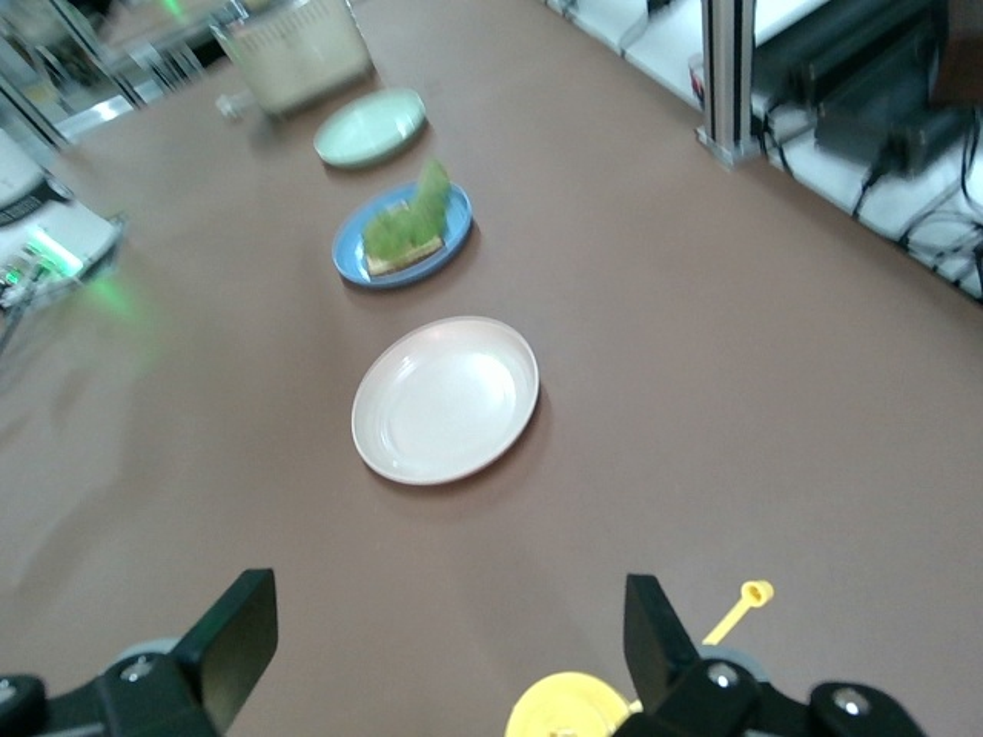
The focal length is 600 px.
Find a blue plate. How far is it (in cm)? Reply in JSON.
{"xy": [349, 254], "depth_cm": 80.4}
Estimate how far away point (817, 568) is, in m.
0.42
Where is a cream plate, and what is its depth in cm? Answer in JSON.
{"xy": [446, 399], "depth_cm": 61.1}
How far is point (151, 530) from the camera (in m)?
0.63
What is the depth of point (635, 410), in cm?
54.5
